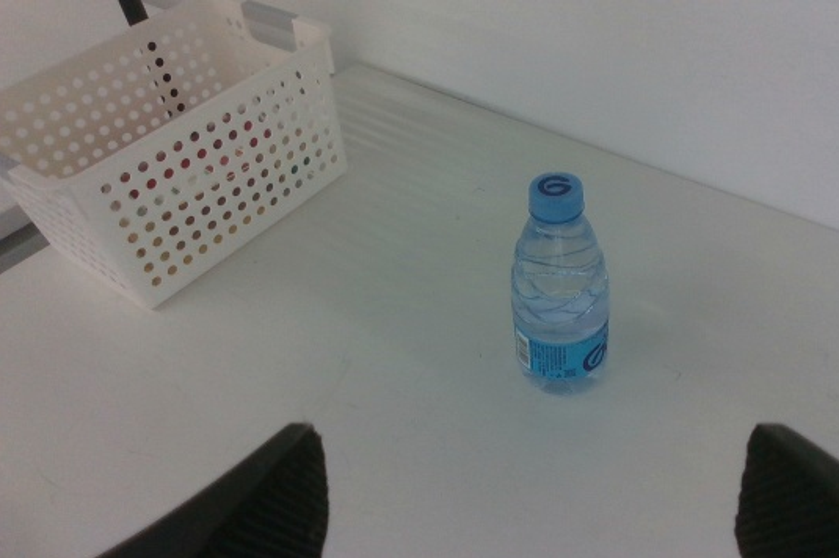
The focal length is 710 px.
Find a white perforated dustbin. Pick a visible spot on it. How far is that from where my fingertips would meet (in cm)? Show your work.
Where the fingertips would meet: pixel (536, 469), depth ≈ 11.9 cm
White perforated dustbin: pixel (173, 176), depth ≈ 54.1 cm
Ahead = object depth - fingertip depth = 54.1 - 11.9 = 42.2 cm
Right of the fingertips ≈ -25.2 cm
Down from the fingertips ≈ -11.1 cm
Distance = sqrt(ahead^2 + right^2 + down^2) = sqrt(42.2^2 + (-25.2)^2 + (-11.1)^2) = 50.4 cm
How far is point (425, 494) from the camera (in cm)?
45.8
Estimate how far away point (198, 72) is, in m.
0.722
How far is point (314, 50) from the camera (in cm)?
60.4
